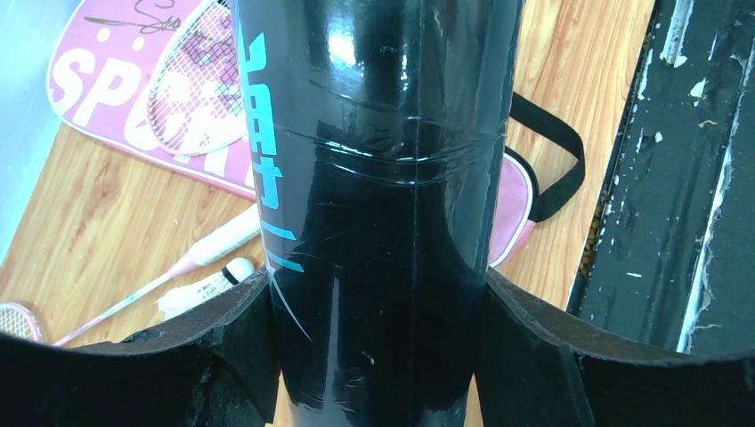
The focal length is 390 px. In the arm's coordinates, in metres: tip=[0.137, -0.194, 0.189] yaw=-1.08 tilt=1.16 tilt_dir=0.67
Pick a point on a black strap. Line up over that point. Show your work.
Black strap: pixel (528, 113)
Where the gripper would land: (380, 262)
Error right in the image ≈ 0.058 m
Error up in the image ≈ 0.140 m
Image right, in the arm's axes = (cos(yaw), sin(yaw)) = (cos(-1.08), sin(-1.08)) = (0.471, -0.882)
Image up, in the arm's axes = (-sin(yaw), cos(yaw)) = (0.882, 0.471)
Move = error right · image right + error up · image up = 0.058 · (0.471, -0.882) + 0.140 · (0.882, 0.471) = (0.151, 0.015) m
Target = tip + move = (0.137, -0.194) + (0.151, 0.015) = (0.288, -0.179) m
Length of the move = √(0.151² + 0.015²) = 0.152 m
Lined up before moving (within 0.02 m)? 0.152 ≥ 0.02, so no
